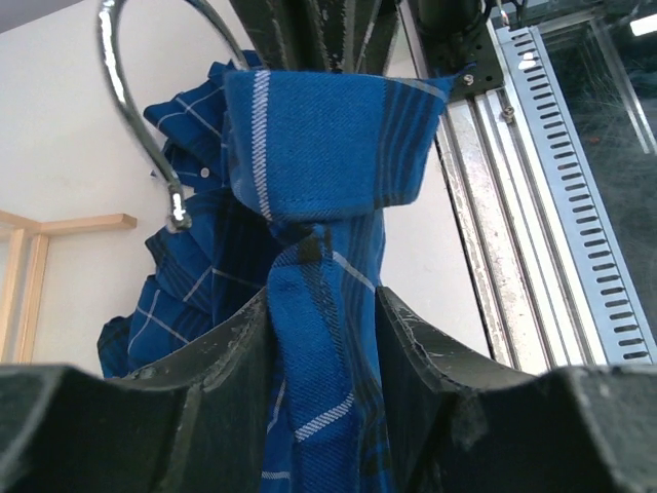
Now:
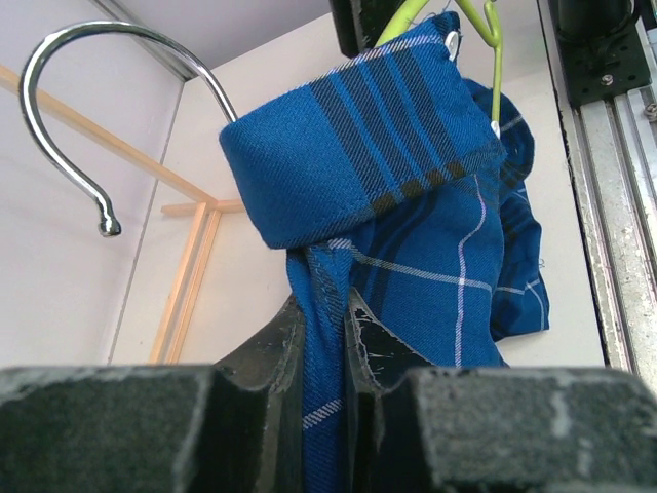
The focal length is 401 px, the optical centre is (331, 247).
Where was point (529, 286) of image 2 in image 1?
hidden
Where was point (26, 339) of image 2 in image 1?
out of view
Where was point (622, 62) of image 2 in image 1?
[479, 61]
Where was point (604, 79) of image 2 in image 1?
[465, 79]
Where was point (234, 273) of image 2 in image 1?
[82, 312]
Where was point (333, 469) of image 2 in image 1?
moved
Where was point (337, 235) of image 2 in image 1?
moved
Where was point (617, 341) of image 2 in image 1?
[500, 342]
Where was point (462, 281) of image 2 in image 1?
hidden
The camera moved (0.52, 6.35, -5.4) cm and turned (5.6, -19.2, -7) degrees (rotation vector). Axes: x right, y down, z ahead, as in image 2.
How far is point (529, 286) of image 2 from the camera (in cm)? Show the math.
Match in image 1: hidden, so can't triangulate
Depth ≈ 35.5 cm
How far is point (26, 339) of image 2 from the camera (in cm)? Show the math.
Match in image 1: out of view, so can't triangulate
Depth ≈ 60.5 cm
